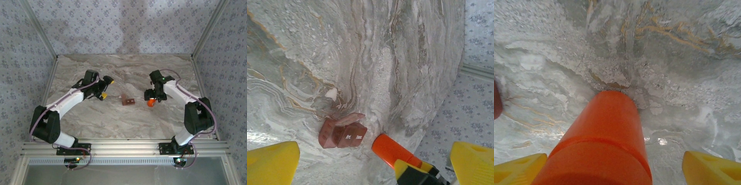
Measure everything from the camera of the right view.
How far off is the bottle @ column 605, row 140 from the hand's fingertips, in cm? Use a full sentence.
The bottle @ column 605, row 140 lies roughly 2.9 cm from the fingertips.
